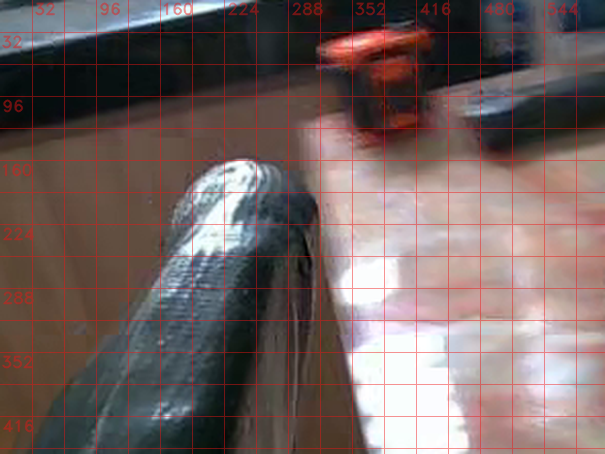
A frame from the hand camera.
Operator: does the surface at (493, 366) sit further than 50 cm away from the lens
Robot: no
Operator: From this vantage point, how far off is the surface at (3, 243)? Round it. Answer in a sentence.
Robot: The surface at (3, 243) has a depth from the camera of 110 cm.
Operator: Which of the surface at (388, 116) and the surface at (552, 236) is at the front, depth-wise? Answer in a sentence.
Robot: Checking the surface at (388, 116) against the surface at (552, 236), the one with less depth is the surface at (552, 236).
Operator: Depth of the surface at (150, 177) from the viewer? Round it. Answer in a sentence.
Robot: The camera is separated from the surface at (150, 177) by 107 cm.
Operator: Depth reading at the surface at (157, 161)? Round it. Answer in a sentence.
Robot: The surface at (157, 161) has a depth from the camera of 107 cm.
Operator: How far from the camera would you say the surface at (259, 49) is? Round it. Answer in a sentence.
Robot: Along the camera's viewing axis, the surface at (259, 49) is 102 cm out.
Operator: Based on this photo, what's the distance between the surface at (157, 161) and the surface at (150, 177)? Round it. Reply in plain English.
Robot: Straight-line distance, the surface at (157, 161) to the surface at (150, 177): 2 cm.
